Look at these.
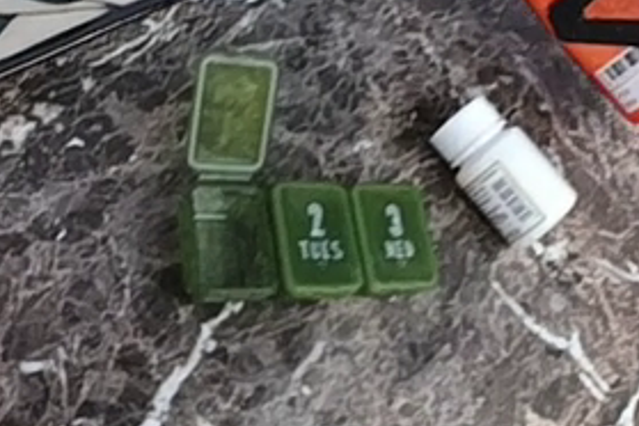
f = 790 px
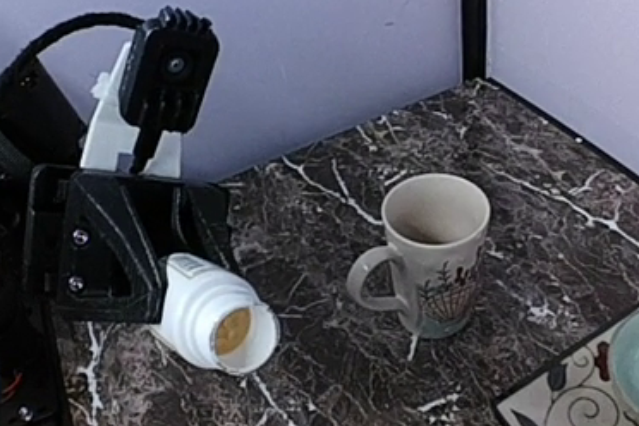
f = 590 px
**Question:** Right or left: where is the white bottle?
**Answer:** Left.

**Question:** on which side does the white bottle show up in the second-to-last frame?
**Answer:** Right.

